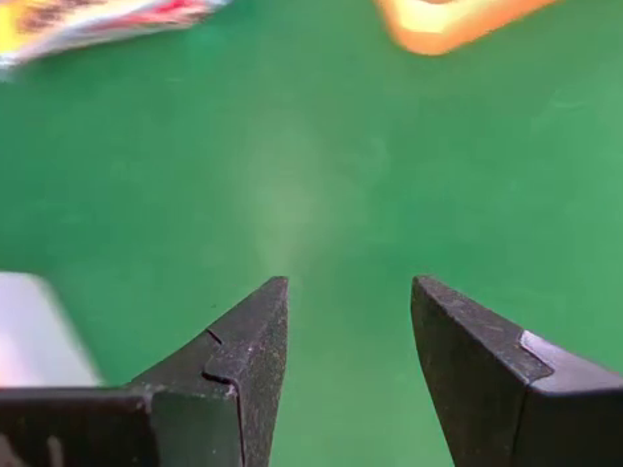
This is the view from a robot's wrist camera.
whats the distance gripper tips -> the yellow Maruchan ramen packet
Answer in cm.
25.7 cm
